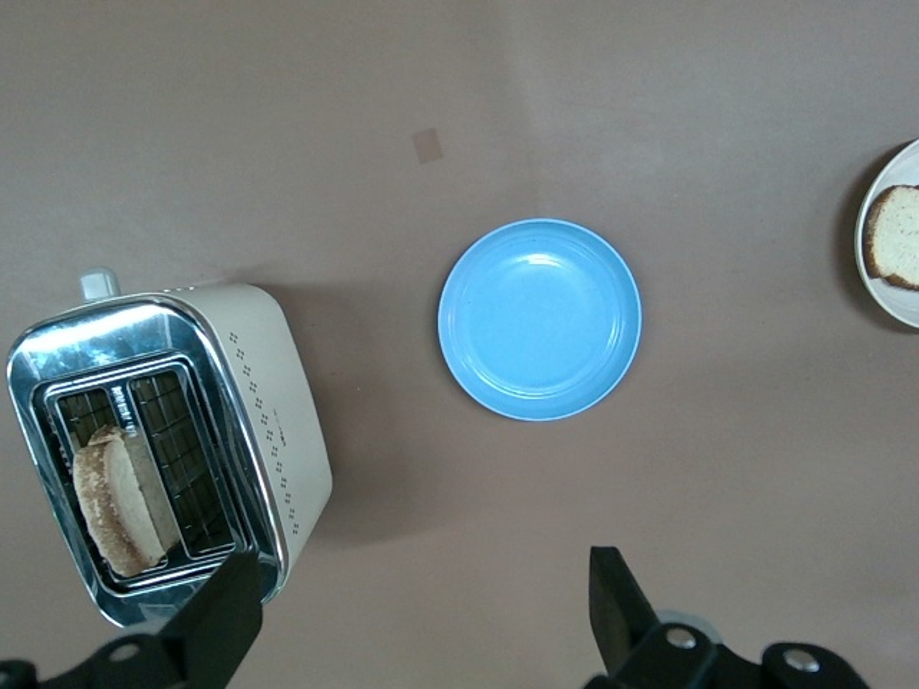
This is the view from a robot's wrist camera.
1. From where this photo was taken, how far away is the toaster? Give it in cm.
38 cm
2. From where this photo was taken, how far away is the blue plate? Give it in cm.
56 cm
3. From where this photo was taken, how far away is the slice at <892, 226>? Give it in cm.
55 cm
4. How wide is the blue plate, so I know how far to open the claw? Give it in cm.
20 cm
